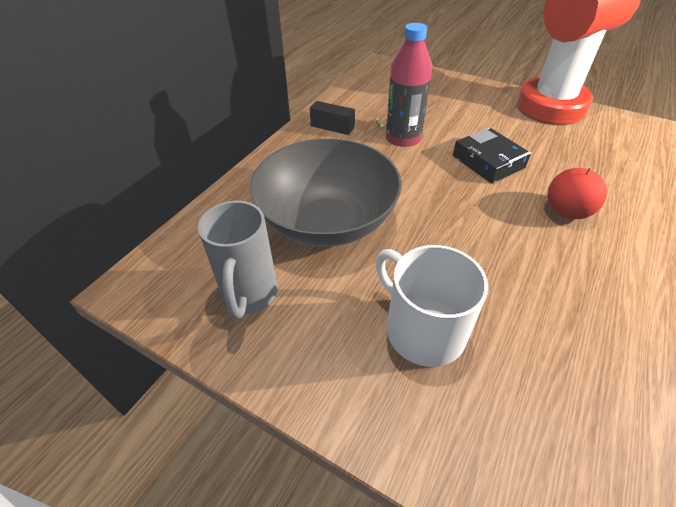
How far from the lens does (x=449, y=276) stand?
447 millimetres

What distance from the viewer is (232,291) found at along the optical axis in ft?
1.313

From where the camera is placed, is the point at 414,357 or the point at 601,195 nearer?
the point at 414,357

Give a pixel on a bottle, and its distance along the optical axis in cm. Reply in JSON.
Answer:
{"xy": [409, 89], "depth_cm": 62.3}

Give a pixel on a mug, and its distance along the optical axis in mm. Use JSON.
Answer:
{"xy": [434, 291], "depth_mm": 474}

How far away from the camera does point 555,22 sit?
654mm

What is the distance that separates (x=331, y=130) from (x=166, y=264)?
1.192ft

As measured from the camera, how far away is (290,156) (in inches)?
23.37

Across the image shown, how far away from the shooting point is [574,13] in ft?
2.049

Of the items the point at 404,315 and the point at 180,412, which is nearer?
the point at 404,315

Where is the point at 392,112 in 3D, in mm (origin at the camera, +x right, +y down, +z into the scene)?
(85, -221, 665)

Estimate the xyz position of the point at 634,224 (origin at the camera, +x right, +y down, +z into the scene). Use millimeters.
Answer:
(397, -39, 569)

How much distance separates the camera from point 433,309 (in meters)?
0.476

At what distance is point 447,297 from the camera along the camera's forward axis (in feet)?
1.542

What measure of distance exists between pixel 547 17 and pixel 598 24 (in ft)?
0.255

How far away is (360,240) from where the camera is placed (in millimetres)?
555

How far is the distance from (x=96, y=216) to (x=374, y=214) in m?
0.536

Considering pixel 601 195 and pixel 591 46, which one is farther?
pixel 591 46

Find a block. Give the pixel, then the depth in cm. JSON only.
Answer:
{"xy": [332, 117], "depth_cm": 71.0}

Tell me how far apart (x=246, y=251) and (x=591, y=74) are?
2518 mm
